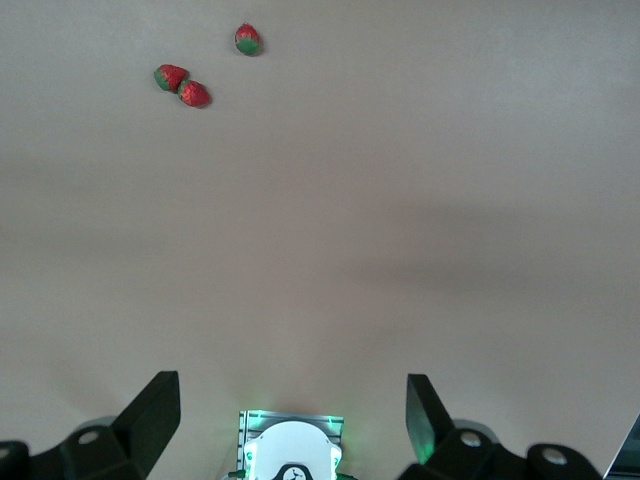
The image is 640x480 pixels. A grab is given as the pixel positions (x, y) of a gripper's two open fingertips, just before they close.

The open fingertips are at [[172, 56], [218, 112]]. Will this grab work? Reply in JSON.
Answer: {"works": false, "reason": "slips"}

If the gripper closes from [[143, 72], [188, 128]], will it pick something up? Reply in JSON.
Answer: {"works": false, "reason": "slips"}

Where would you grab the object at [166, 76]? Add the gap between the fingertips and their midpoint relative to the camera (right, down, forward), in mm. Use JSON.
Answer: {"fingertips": [[158, 57], [205, 113]], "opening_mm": 88, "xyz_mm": [-187, -207, 513]}

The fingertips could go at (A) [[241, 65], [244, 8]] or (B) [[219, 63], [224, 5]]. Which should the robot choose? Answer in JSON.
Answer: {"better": "A", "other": "misses"}

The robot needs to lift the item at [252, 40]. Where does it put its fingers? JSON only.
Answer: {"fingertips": [[234, 56], [260, 21]]}

